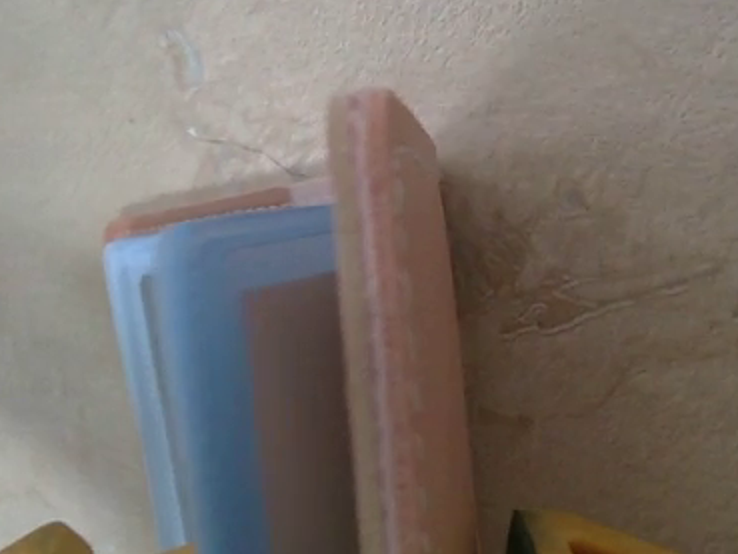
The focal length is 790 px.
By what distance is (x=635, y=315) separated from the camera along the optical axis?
95 millimetres

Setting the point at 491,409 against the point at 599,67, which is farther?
the point at 491,409

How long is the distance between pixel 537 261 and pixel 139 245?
0.08 m

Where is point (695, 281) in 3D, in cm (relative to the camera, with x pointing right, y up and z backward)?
(3.8, 0.0, -8.9)

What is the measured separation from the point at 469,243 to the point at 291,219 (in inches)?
1.95

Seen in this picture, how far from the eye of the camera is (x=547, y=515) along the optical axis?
8.9 centimetres

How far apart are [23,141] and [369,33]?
11.8cm

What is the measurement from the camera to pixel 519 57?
3.91 inches

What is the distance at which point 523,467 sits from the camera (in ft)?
0.36

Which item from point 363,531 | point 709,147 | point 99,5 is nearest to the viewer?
point 363,531

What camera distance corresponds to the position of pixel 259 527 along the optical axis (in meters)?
0.06

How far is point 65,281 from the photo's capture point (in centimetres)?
19.6

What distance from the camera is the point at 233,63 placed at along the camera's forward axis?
5.43 inches

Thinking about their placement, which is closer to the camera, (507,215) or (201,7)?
(507,215)

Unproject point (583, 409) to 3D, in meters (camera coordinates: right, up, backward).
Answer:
(0.028, -0.017, -0.103)

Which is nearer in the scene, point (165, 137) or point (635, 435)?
point (635, 435)

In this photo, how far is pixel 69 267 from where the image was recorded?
194mm

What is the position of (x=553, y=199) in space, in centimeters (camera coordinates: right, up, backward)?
(2.4, 1.0, -10.0)

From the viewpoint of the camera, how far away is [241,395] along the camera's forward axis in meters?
0.06

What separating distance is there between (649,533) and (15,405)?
191 mm

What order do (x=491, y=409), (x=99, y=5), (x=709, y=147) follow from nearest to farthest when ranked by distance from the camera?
(x=709, y=147), (x=491, y=409), (x=99, y=5)

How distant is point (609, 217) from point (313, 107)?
0.05 metres
